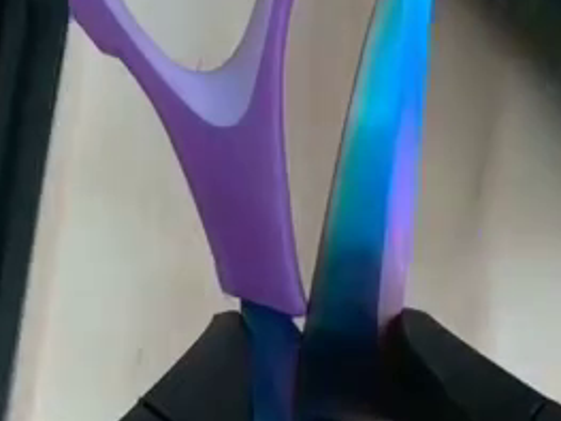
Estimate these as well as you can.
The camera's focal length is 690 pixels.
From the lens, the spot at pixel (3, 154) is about 21.1 cm away.
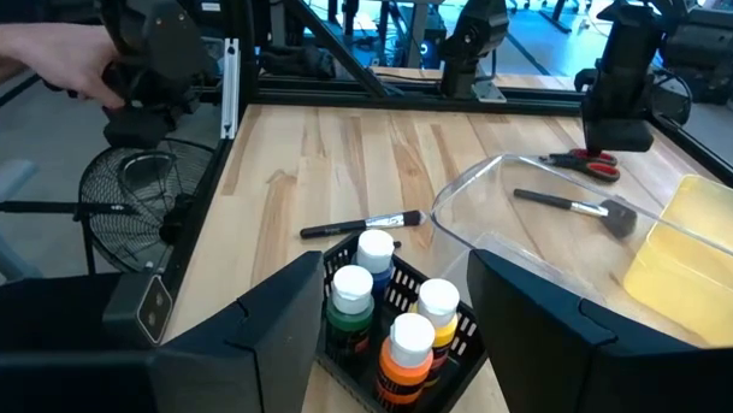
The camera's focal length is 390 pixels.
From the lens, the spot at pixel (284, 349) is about 7.2 cm away.
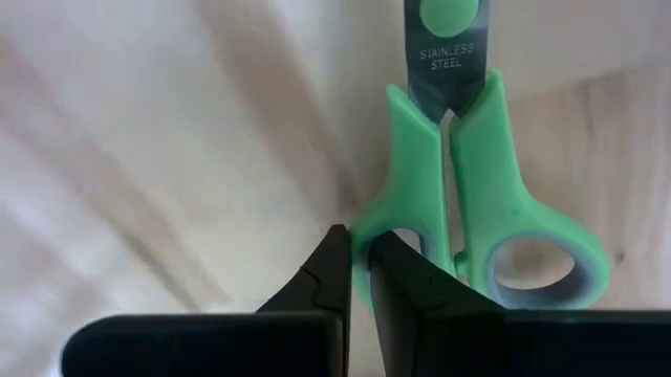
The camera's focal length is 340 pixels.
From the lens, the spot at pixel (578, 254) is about 10.0 cm away.
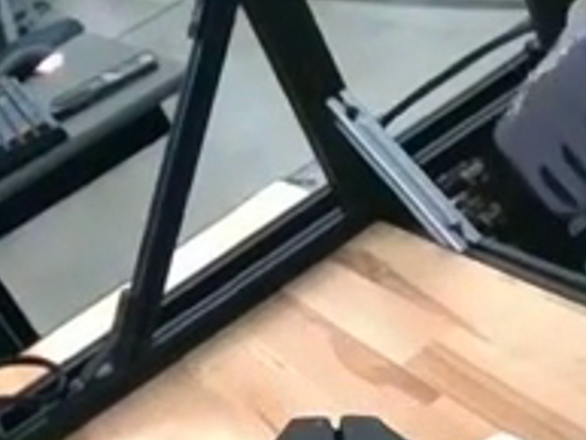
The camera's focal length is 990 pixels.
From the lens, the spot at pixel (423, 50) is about 347.1 cm away.
